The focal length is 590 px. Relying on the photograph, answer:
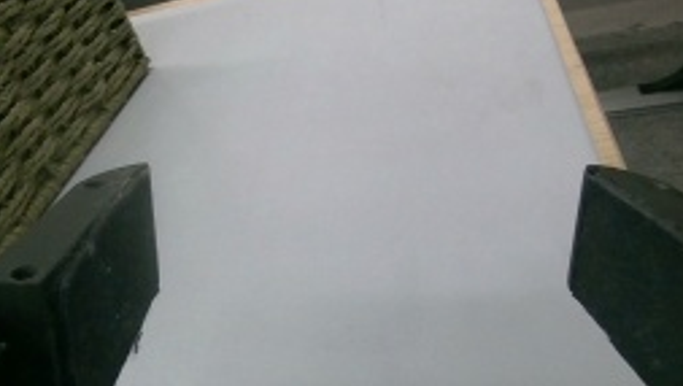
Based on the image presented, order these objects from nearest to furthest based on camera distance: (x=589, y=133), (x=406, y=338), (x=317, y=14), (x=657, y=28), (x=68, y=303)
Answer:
1. (x=68, y=303)
2. (x=406, y=338)
3. (x=589, y=133)
4. (x=317, y=14)
5. (x=657, y=28)

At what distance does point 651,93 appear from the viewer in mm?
1270

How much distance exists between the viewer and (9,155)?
0.242 meters

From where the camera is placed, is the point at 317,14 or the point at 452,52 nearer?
the point at 452,52

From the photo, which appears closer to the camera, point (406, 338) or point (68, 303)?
point (68, 303)

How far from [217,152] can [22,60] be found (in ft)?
0.312

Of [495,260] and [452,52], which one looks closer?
[495,260]

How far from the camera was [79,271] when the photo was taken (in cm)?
7.1

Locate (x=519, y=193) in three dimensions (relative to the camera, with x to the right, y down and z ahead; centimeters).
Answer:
(5.7, 0.0, 19.1)

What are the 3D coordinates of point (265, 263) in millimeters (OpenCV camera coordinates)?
(-26, 23, 197)

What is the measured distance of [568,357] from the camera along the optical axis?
0.145 metres

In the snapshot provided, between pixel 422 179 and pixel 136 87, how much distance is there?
0.651 ft

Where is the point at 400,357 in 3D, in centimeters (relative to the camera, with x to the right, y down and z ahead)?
(1.5, 4.3, 15.6)

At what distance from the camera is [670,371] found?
0.265 ft

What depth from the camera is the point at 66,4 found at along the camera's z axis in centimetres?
27.9

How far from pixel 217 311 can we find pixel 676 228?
14.0 centimetres

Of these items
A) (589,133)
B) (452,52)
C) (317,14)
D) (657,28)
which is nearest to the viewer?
(589,133)

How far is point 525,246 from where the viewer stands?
0.571 feet

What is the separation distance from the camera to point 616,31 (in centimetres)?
149.3

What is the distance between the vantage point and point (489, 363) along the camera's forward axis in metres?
0.149

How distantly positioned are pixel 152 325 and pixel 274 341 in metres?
0.045

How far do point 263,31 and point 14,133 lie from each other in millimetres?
162

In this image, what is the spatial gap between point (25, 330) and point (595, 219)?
0.083m
